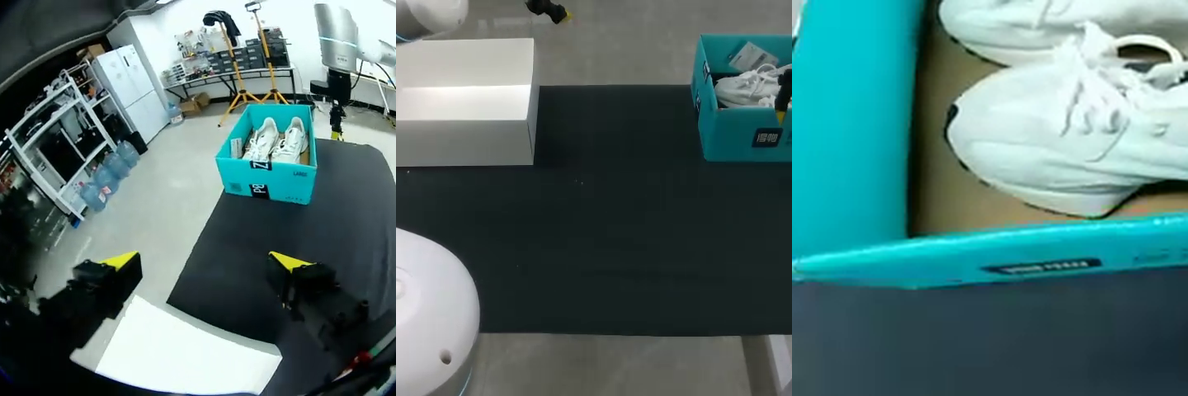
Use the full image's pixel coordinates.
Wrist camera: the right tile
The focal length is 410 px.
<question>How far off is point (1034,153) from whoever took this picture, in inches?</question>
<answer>9.1 in</answer>
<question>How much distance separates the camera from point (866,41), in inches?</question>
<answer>10.8 in</answer>
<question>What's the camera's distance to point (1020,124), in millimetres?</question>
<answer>237 mm</answer>
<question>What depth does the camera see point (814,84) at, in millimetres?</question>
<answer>219 mm</answer>
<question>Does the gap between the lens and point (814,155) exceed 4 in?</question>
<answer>yes</answer>
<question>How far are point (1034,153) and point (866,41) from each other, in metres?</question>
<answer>0.154 m</answer>
